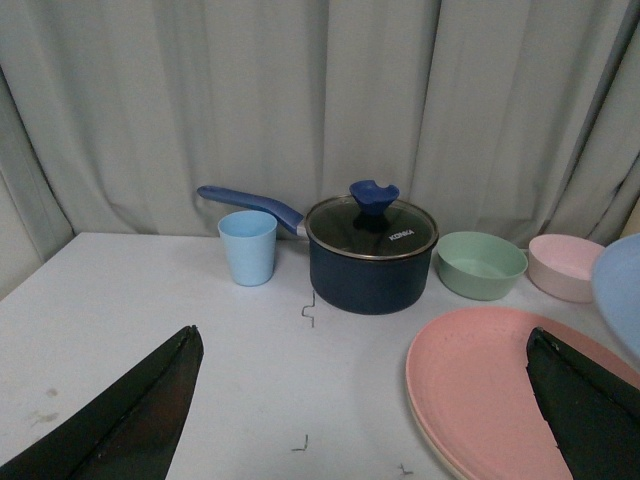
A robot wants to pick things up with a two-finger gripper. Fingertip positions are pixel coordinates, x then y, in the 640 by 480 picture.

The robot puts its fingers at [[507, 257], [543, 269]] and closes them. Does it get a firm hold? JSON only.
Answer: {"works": false, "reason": "finger_hits_object"}

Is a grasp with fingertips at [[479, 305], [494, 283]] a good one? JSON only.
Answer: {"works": true}

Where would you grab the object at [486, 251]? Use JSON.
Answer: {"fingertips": [[496, 274], [534, 287]]}

